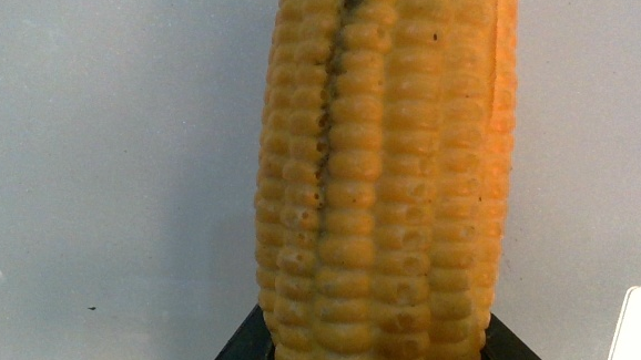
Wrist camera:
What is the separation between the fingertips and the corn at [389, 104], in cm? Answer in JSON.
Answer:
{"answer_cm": 5.1}
